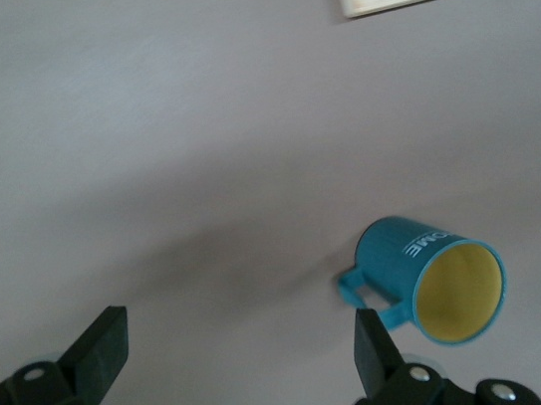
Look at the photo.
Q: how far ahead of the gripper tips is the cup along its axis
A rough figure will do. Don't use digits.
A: Four inches
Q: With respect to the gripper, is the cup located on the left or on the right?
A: Right
